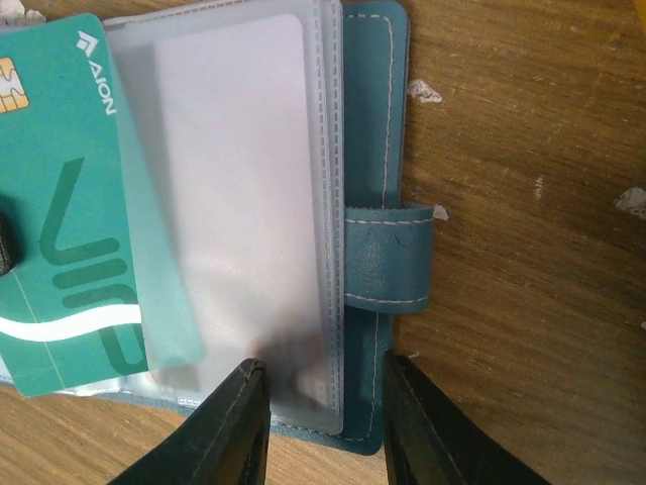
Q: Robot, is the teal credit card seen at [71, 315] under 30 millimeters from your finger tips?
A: no
